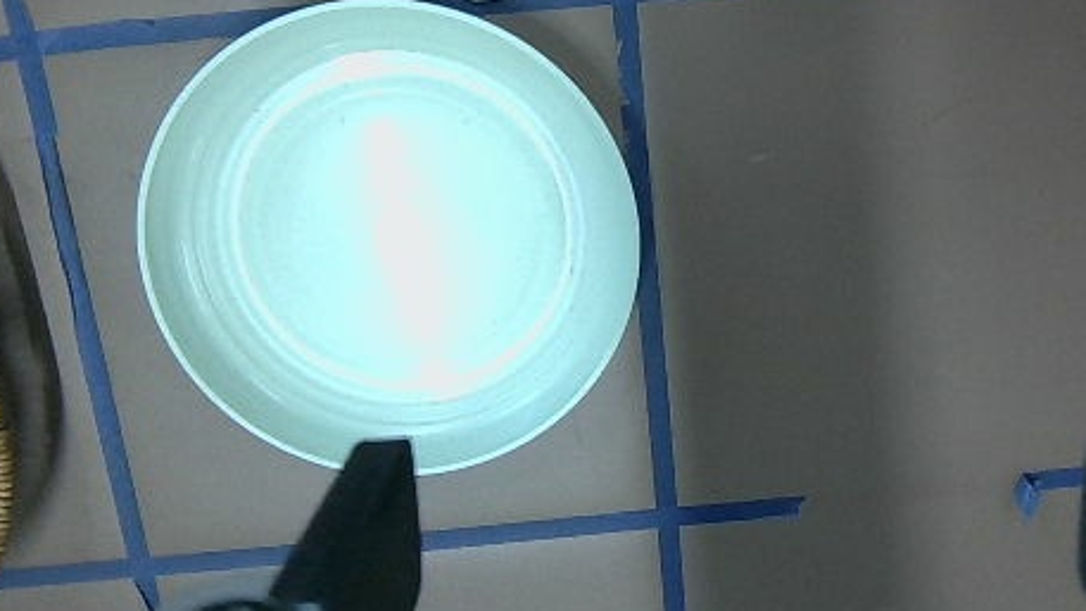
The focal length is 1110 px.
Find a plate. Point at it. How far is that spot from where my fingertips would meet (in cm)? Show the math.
Where the fingertips would meet: pixel (747, 468), depth ≈ 15.9 cm
Plate: pixel (388, 219), depth ≈ 45.8 cm
Forward = object depth - fingertip depth = 45.8 - 15.9 = 29.9 cm
Right of the fingertips ≈ -12.6 cm
Down from the fingertips ≈ -3.0 cm
Distance = sqrt(forward^2 + right^2 + down^2) = sqrt(29.9^2 + (-12.6)^2 + (-3.0)^2) = 32.6 cm
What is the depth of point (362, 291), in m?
0.465
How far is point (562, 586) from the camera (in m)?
0.513
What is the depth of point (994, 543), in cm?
51.8
